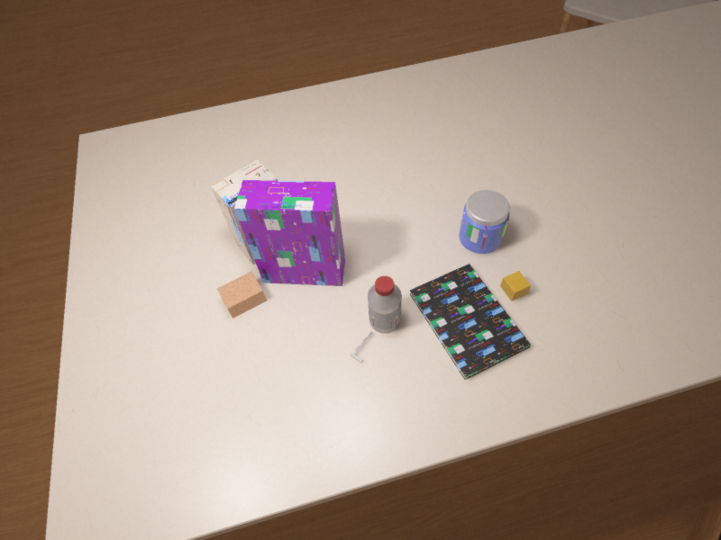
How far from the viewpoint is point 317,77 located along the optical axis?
2.35 meters

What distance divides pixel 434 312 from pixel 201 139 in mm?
697

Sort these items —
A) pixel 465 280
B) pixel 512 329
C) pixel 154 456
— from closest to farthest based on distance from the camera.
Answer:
pixel 154 456 < pixel 512 329 < pixel 465 280

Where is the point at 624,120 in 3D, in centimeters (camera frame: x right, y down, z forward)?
(60.0, -34.2, 110.5)

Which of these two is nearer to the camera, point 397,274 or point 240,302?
point 240,302

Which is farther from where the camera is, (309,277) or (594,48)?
(594,48)

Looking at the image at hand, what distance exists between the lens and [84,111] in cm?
229.2

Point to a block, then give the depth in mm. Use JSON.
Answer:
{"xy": [515, 285], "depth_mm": 838}

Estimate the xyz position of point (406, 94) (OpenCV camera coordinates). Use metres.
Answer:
(0.112, -0.434, 1.196)

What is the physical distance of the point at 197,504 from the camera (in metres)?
0.69

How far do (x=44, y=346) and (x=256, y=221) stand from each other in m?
1.26

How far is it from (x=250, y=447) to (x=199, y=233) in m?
0.45

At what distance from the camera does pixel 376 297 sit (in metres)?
0.76

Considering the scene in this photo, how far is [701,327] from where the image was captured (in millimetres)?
810

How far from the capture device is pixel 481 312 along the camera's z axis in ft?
2.73

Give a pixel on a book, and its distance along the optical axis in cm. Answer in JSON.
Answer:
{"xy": [469, 320], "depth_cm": 82.4}

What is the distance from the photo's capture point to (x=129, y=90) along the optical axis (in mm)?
2367

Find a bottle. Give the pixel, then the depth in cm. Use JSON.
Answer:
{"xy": [384, 305], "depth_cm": 76.2}

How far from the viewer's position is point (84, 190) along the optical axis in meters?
1.06

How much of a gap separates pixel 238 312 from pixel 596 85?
3.275 feet

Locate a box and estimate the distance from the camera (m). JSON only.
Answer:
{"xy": [293, 230], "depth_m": 0.763}
